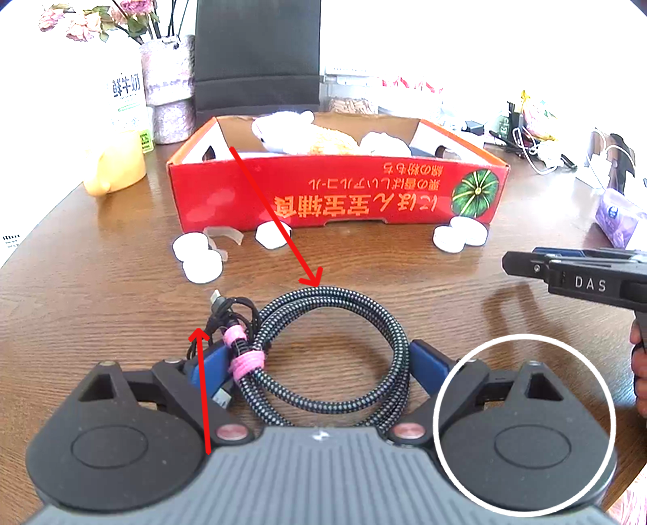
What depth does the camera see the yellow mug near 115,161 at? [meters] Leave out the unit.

0.332

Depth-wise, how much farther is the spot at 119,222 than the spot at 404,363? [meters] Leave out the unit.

0.148

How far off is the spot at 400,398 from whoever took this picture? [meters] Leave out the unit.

0.129

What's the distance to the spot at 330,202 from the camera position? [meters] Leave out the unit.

0.258

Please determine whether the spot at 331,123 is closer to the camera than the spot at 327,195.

No.

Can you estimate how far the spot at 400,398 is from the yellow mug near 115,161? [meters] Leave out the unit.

0.441

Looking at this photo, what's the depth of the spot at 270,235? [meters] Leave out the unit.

0.247

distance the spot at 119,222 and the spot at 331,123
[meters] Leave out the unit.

0.326

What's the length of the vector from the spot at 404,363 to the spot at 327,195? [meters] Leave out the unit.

0.163

